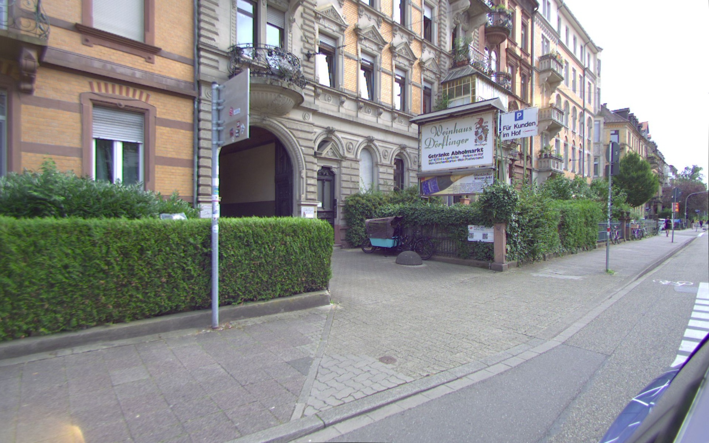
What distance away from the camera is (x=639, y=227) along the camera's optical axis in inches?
1022

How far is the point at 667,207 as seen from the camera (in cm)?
6701

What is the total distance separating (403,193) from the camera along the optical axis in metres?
15.4

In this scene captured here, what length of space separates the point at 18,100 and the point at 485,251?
11.5m

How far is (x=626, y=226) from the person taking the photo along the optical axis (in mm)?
22334

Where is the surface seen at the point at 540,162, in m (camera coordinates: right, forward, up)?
(14.81, 28.52, 4.11)

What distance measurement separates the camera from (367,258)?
1129 centimetres

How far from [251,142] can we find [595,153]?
40.1 m

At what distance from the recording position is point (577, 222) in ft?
48.1

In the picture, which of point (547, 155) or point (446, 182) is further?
point (547, 155)

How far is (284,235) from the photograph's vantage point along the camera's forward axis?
5368 millimetres

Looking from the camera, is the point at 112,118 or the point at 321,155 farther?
the point at 321,155

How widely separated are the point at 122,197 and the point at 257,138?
728 cm

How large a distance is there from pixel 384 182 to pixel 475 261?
6254 millimetres

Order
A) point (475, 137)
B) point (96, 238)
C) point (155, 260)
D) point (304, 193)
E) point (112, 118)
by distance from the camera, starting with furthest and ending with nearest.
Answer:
1. point (304, 193)
2. point (475, 137)
3. point (112, 118)
4. point (155, 260)
5. point (96, 238)

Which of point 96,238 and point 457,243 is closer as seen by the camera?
point 96,238

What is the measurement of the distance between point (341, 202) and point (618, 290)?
8873 millimetres

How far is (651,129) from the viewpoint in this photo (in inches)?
2856

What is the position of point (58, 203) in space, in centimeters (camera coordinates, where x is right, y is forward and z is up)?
(-518, 653, 24)

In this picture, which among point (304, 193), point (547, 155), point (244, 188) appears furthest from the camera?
point (547, 155)

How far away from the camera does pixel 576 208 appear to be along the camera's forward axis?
568 inches

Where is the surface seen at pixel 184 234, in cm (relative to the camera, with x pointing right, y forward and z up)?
(-201, 446, -21)

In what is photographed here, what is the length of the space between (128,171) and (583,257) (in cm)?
1477
